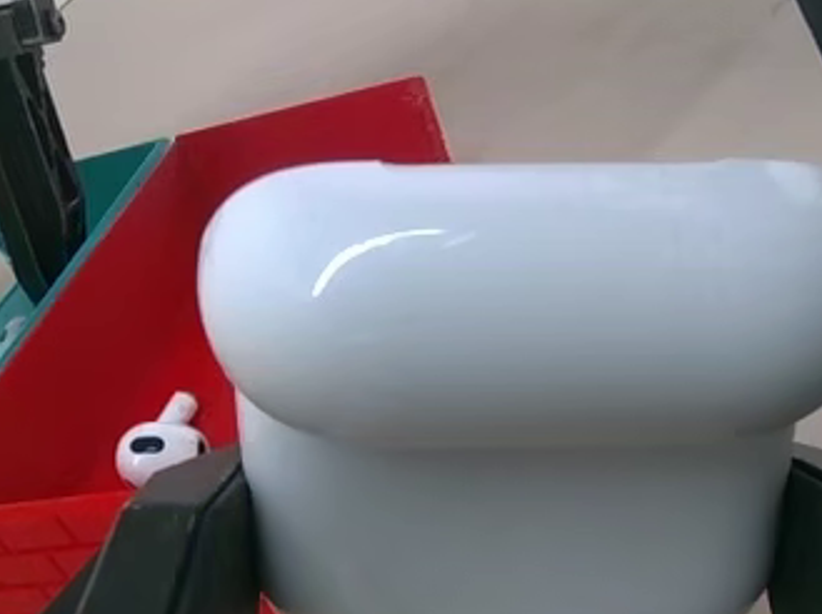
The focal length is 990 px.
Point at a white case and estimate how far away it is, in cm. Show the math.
Position in the image: (540, 403)
Edges: (239, 416), (811, 412)
Size in the image = √((811 - 239)² + (416 - 412)²) = 572 px
Actual size ≈ 4.6 cm
Distance = focal length · actual size / size in the image = 990 · 4.6 / 572 = 8.0 cm
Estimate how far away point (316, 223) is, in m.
0.071
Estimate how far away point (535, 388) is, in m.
0.072
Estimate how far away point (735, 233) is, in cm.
7.0
